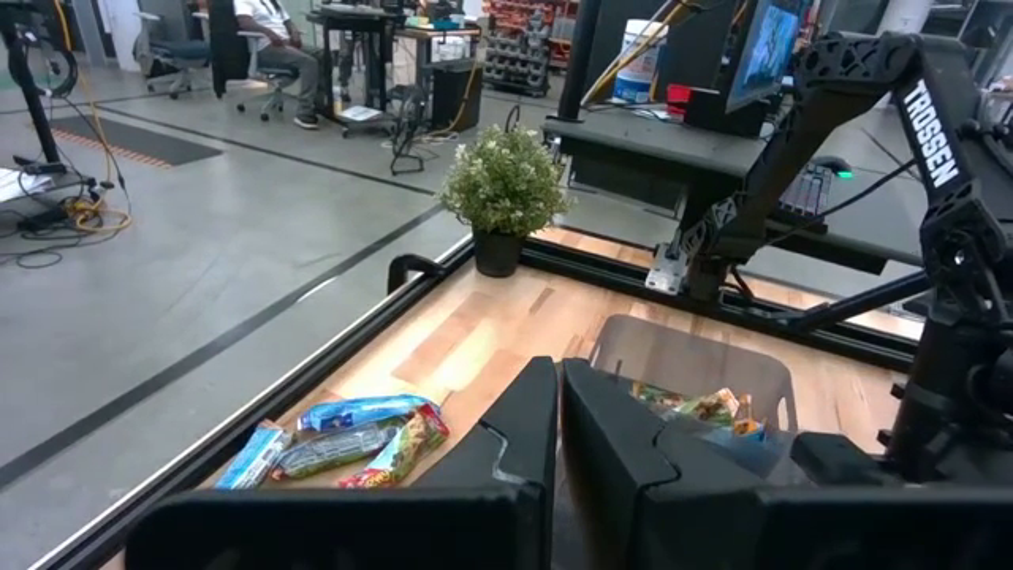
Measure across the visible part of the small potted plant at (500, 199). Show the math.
Physical size ≈ 14.4 cm
Edge pixels: (466, 223), (554, 164)
Size in pixels = sqrt((554 - 466)^2 + (223 - 164)^2) = 106 px
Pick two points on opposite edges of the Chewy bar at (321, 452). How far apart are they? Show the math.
Physical size ≈ 10.6 cm
Edge pixels: (272, 468), (397, 429)
Size in pixels = sqrt((397 - 272)^2 + (468 - 429)^2) = 131 px
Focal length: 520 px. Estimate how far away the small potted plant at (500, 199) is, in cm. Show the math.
Depth = focal length * physical size / size in pixels = 520 * 14.4 / 106 = 70.6 cm
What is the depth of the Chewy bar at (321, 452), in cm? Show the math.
Depth = focal length * physical size / size in pixels = 520 * 10.6 / 131 = 42.1 cm
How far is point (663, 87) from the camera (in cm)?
147.8
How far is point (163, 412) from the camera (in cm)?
155.6
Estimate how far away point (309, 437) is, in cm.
46.1
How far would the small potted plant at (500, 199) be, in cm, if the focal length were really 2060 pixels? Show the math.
Depth = focal length * physical size / size in pixels = 2060 * 14.4 / 106 = 279.8 cm
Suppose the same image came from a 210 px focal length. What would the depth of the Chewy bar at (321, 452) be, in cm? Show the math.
Depth = focal length * physical size / size in pixels = 210 * 10.6 / 131 = 17.0 cm
